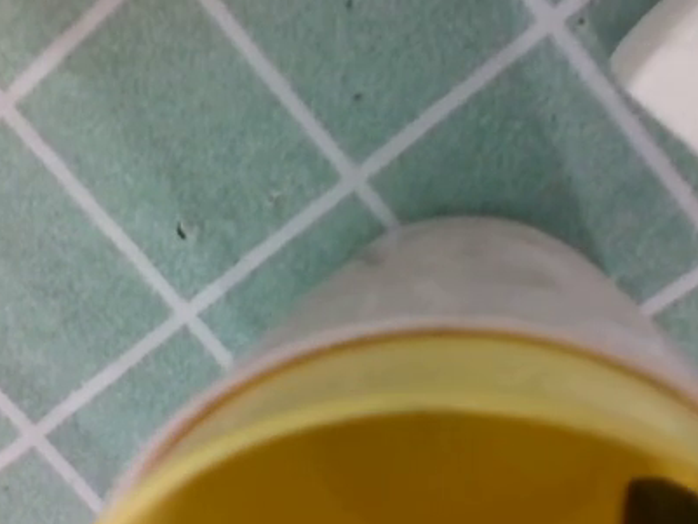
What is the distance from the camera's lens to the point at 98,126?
203mm

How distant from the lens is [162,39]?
0.197 m

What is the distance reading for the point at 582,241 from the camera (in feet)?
0.655

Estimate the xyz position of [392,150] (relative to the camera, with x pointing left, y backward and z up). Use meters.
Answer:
(-0.008, -0.199, 0.021)

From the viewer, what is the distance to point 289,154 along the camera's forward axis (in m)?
0.201

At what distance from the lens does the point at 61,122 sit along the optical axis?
0.669 feet

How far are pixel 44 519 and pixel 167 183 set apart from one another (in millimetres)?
84

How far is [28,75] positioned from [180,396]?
0.235 ft

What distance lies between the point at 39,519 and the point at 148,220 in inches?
2.97

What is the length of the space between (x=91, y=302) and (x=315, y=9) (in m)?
0.075

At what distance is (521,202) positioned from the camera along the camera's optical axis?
0.199 meters

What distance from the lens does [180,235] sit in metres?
0.208

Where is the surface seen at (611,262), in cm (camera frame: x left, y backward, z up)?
(-4.9, -20.1, 0.0)

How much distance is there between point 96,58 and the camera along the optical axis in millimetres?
199

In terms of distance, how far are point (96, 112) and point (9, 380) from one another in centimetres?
6.2

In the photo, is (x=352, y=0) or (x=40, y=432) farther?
(x=40, y=432)

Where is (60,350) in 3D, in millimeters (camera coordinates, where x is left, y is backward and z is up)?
(61, -219, -19)

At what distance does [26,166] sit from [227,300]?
48mm

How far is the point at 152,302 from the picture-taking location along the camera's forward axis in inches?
8.40
